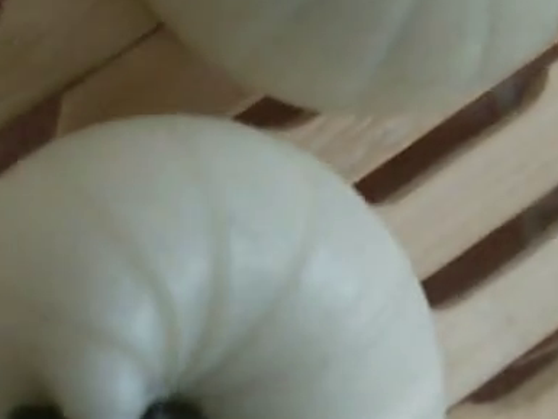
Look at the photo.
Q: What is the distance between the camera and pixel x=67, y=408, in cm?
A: 10.5 cm
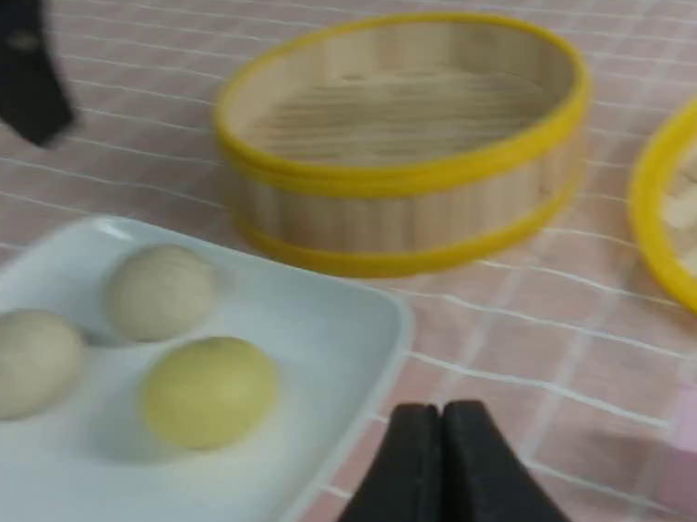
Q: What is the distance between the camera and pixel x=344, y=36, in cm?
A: 58.7 cm
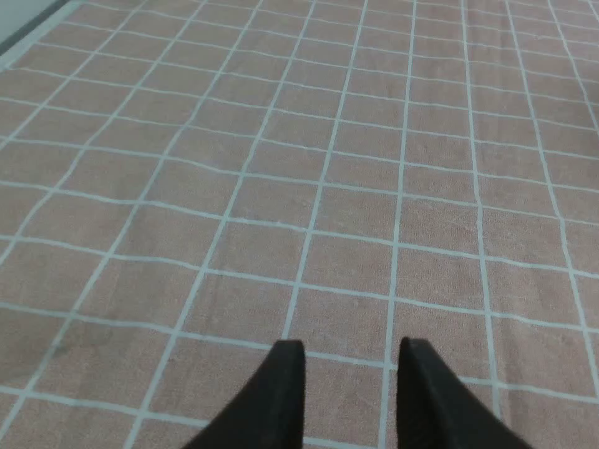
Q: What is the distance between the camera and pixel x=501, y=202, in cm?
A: 33.6 cm
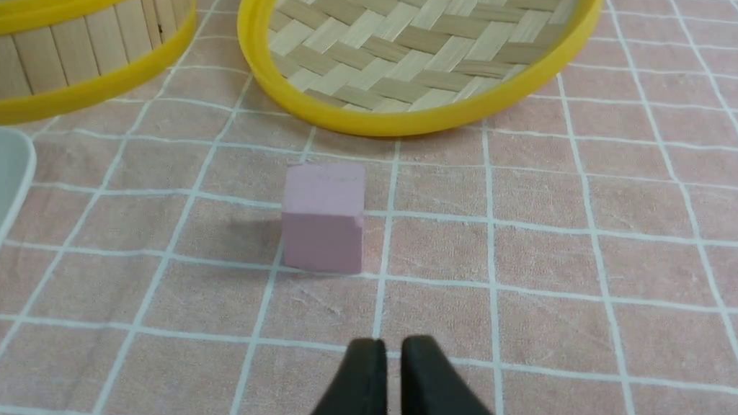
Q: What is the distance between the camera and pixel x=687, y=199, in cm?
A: 33.2 cm
